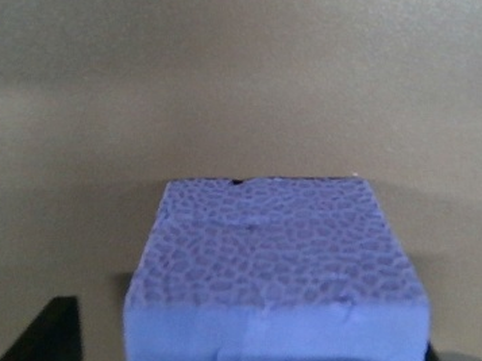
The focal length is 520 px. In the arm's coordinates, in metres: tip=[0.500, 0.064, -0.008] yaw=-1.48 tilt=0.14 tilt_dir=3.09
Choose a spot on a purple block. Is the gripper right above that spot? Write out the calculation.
Purple block: pixel (277, 317)
Going straight down, the gripper lands at: (229, 303)
Gap right in the image ≈ 0.015 m
Gap up in the image ≈ 0.039 m, after correcting for the viewing angle (in raw pixels, the point is below the landing spot)
Image right, in the arm's axes = (cos(yaw), sin(yaw)) = (cos(-1.48), sin(-1.48)) = (0.091, -0.996)
Image up, in the arm's axes = (-sin(yaw), cos(yaw)) = (0.996, 0.091)
Move = gap right * image right + gap up * image up = 0.015 * (0.091, -0.996) + 0.039 * (0.996, 0.091) = (0.040, -0.011) m
New position = tip + move = (0.500, 0.064) + (0.040, -0.011) = (0.540, 0.053) m
Length of the move = sqrt(0.040^2 + (-0.011)^2) = 0.041 m
Lined up (within 0.02 m)? 0.041 >= 0.02, so no
